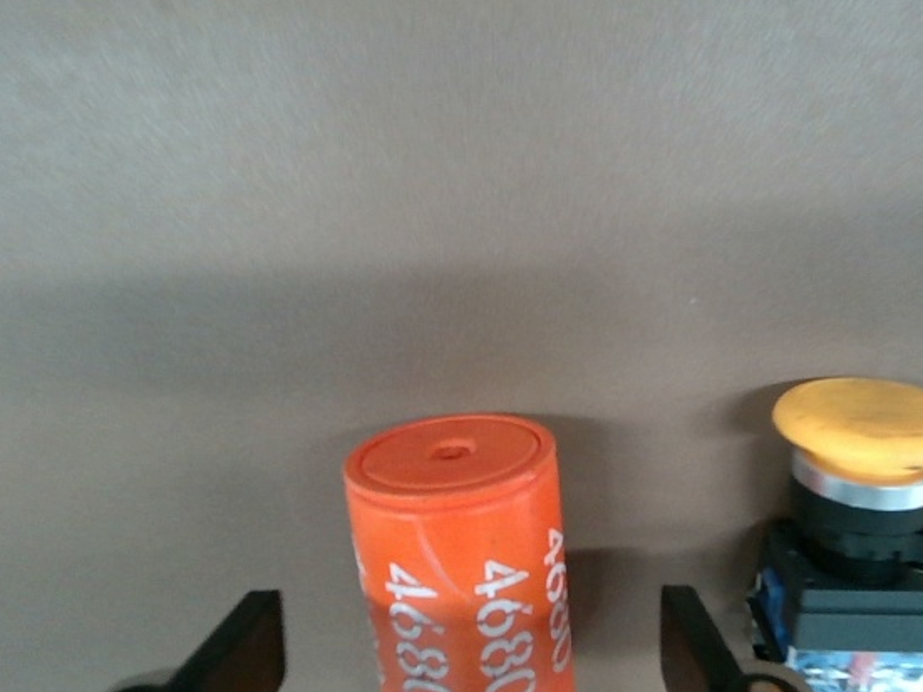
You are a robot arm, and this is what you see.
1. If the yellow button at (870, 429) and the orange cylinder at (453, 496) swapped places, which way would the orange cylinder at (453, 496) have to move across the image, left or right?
right
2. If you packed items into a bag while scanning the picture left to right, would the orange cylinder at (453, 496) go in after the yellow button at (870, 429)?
no
